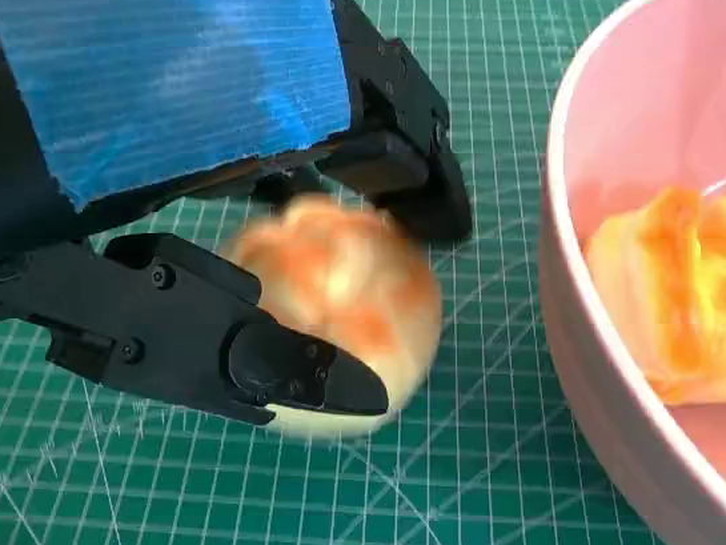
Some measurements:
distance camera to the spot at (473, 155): 24.1 cm
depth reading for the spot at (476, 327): 19.4 cm
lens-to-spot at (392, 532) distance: 15.6 cm
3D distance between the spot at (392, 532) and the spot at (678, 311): 10.2 cm
